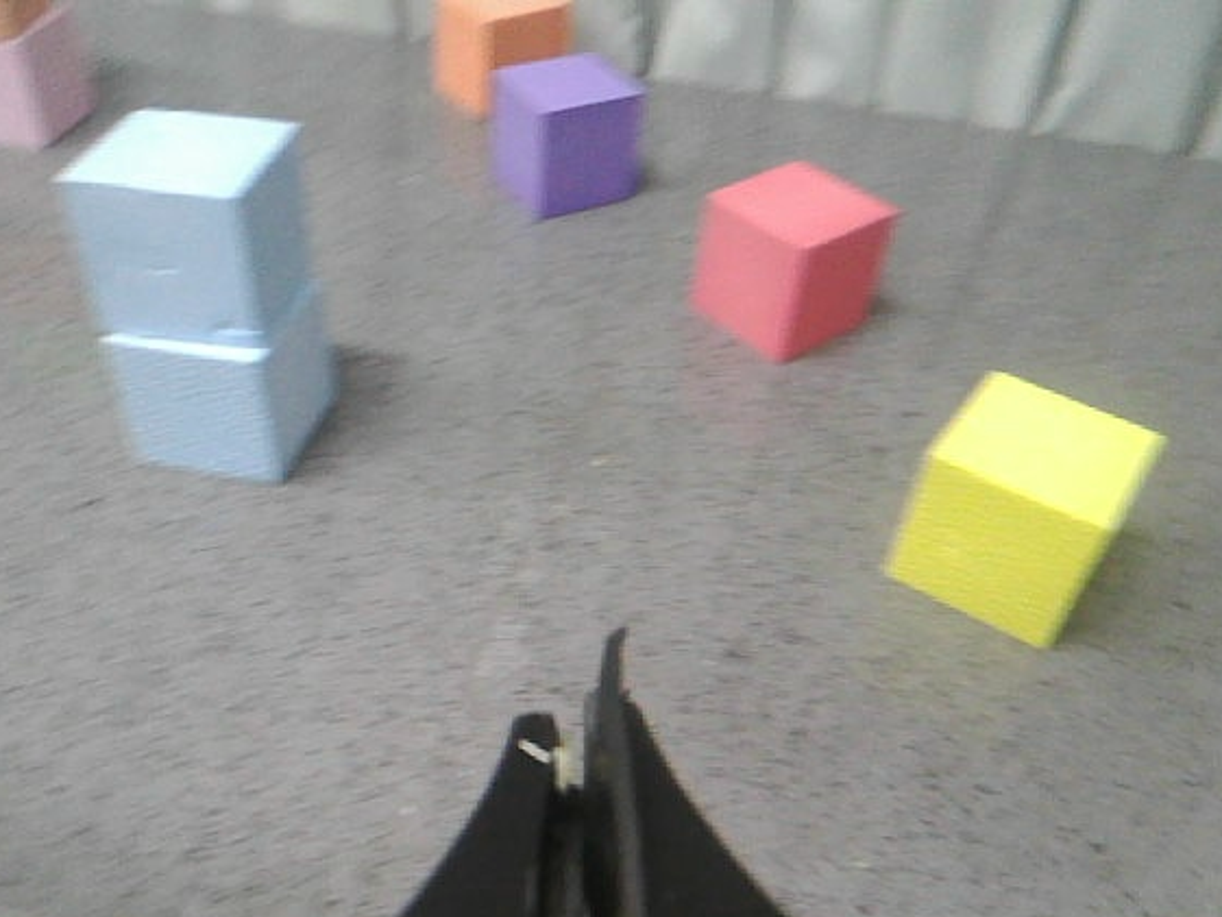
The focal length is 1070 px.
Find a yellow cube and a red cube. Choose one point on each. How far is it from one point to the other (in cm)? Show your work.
Yellow cube: pixel (1033, 473), depth ~ 35.3 cm
Red cube: pixel (791, 251), depth ~ 46.2 cm
Offset across the image ~ 11.2 cm
Depth offset = 46.2 - 35.3 = 10.9 cm
Straight-line distance = sqrt(offset across the image**2 + depth offset**2) = sqrt(11.2**2 + 10.9**2) = 15.6 cm
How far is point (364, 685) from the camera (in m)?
0.35
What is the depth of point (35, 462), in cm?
42.7
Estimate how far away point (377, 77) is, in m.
0.72
